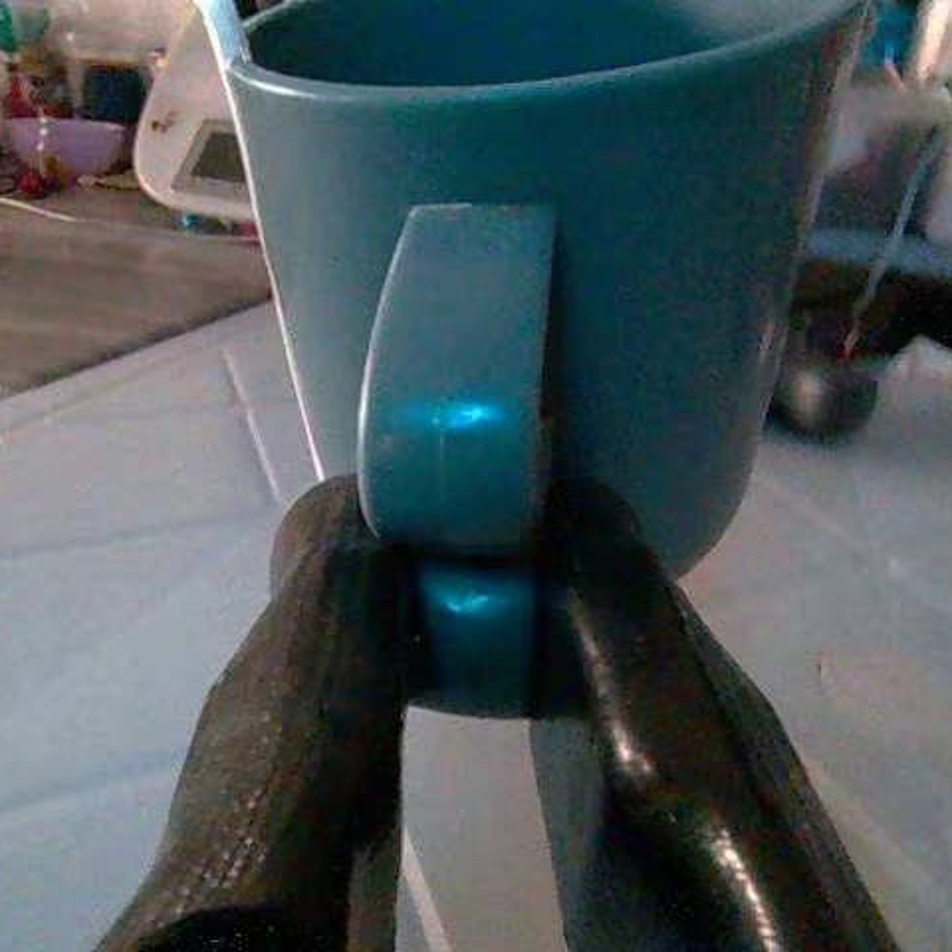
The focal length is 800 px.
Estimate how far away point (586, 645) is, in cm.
6.8
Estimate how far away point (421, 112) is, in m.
0.083
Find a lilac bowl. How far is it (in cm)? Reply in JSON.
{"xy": [86, 147], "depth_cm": 94.2}
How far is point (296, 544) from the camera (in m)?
0.083
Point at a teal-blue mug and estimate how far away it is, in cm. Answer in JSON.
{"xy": [536, 207], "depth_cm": 8.7}
